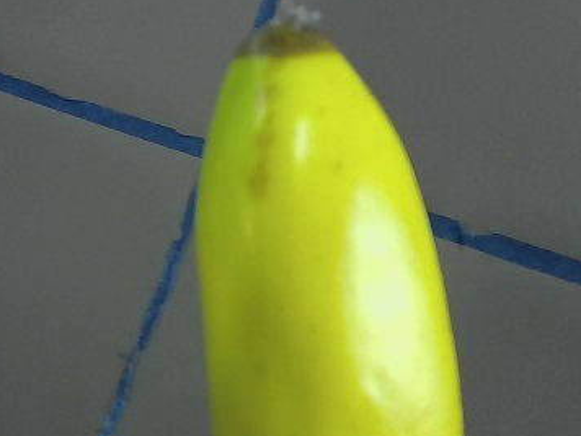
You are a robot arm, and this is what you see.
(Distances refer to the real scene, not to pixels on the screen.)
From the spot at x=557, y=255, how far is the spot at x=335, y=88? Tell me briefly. About 23.7 cm.
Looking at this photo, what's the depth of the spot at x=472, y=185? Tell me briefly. Its depth is about 34.0 cm.
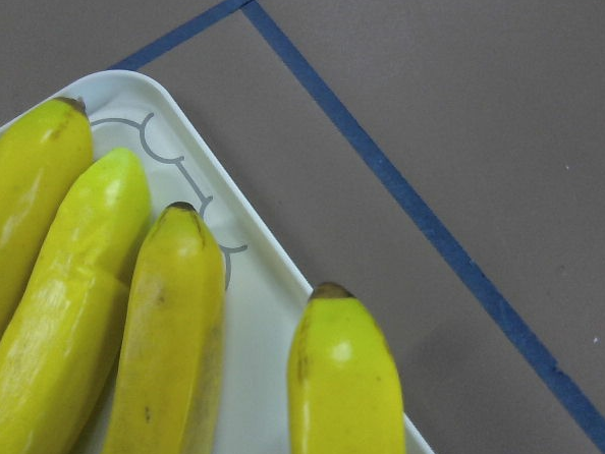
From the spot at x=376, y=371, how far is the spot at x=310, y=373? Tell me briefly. About 1.6 cm.
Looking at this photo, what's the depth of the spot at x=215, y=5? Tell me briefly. Its depth is about 25.8 cm.
